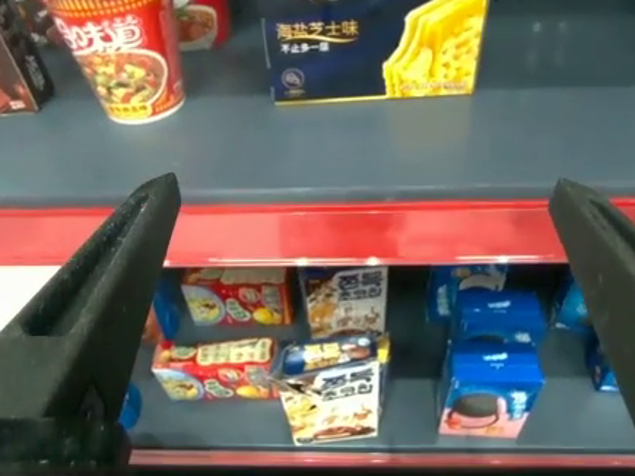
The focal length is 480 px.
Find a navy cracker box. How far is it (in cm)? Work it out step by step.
Position in the image: (374, 21)
Opposite edges: (263, 27), (483, 27)
Apparent span = 483 - 263 = 220 px
Actual span ≈ 14.8 cm
Depth = focal length * actual span / apparent span = 480 * 14.8 / 220 = 32.3 cm
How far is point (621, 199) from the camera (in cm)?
28.6
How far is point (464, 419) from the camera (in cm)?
52.0
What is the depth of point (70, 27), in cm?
29.1
